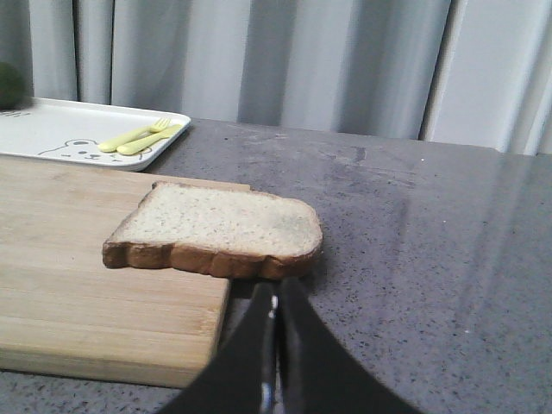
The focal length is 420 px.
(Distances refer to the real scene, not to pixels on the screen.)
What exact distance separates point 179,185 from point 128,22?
1.520ft

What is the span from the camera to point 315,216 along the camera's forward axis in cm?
33.0

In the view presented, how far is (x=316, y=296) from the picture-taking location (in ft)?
0.943

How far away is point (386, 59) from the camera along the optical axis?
72.8cm

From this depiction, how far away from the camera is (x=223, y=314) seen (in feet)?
0.784

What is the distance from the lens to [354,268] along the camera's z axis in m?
0.325

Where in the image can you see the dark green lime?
(9, 84)

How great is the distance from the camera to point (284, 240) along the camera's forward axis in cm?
28.9

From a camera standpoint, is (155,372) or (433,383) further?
(433,383)

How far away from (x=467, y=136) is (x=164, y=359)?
26.86 inches

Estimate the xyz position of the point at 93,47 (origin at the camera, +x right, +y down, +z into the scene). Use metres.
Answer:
(-0.297, -0.247, 0.709)

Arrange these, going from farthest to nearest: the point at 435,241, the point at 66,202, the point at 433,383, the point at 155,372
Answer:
the point at 435,241, the point at 66,202, the point at 433,383, the point at 155,372

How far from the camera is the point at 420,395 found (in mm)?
217

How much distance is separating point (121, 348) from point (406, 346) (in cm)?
15.8

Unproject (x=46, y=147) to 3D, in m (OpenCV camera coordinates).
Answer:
(-0.267, -0.059, 0.504)

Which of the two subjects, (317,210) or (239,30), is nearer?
(317,210)

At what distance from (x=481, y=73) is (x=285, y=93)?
32.2cm

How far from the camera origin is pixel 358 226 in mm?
396
